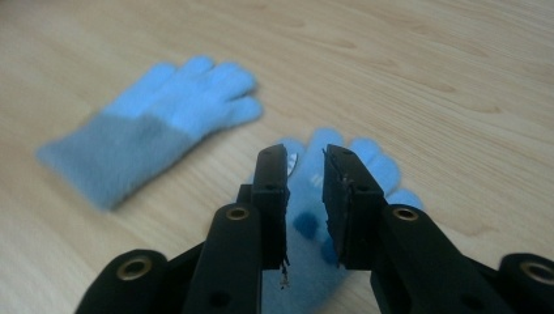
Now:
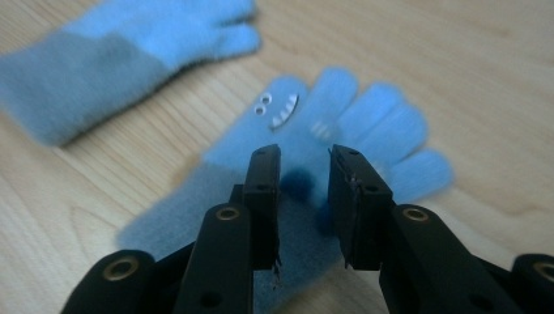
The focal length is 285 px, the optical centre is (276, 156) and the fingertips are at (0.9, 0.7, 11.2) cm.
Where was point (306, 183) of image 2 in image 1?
[312, 224]
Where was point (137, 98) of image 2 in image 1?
[170, 165]
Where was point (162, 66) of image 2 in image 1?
[188, 136]
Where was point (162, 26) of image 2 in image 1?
[185, 103]
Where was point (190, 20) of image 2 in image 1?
[206, 96]
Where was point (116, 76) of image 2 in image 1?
[153, 149]
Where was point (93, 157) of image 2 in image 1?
[137, 216]
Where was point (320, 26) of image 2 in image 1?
[308, 93]
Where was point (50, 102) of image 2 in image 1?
[104, 174]
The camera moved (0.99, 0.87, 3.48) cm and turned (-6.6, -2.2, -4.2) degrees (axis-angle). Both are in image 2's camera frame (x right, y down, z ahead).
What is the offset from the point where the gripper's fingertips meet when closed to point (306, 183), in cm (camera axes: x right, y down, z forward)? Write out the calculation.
In image 1: (312, 224)
Lens distortion: small
With the camera's turn undone = (312, 224) rotated by (6.6, 2.2, 4.2) degrees = (318, 193)
Disparity in x = 318 − 306 = 12 px
Pixels from centre = 318 − 276 = 42 px
Depth = (focal length × move right − pixels from centre × move ahead) ÷ disparity = (285 × 0.99 − 42 × 3.48) ÷ 12 = (282.15 − 146.16) ÷ 12 = 135.99 ÷ 12 = 11.3 cm
Right of the camera = (x − centre x) × depth ÷ focal length = (306 − 276) × 11.3 ÷ 285 = 1.2 cm
Down from the camera = (y − centre y) × depth ÷ focal length = (183 − 156) × 11.3 ÷ 285 = 1.1 cm
Offset = (right, down, depth) − fingertips = (1.2, 1.1, 11.3) − (0.9, 0.7, 11.2) = (0.3, 0.4, 0.1) cm
Would closing now pinch that exact spot? yes
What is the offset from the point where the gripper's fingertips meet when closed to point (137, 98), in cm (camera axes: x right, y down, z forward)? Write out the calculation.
In image 1: (170, 165)
Lens distortion: small
With the camera's turn undone = (170, 165) rotated by (6.6, 2.2, 4.2) degrees = (183, 125)
Disparity in x = 183 − 137 = 46 px
Pixels from centre = 183 − 276 = -93 px
Depth = (focal length × move right − pixels from centre × move ahead) ÷ disparity = (285 × 0.99 − (-93) × 3.48) ÷ 46 = (282.15 − (-323.64)) ÷ 46 = 605.79 ÷ 46 = 13.2 cm
Right of the camera = (x − centre x) × depth ÷ focal length = (137 − 276) × 13.2 ÷ 285 = -6.4 cm
Down from the camera = (y − centre y) × depth ÷ focal length = (98 − 156) × 13.2 ÷ 285 = -2.7 cm
Offset = (right, down, depth) − fingertips = (-6.4, -2.7, 13.2) − (0.9, 0.7, 11.2) = (-7.3, -3.4, 2.0) cm
Would closing now pinch that exact spot? no
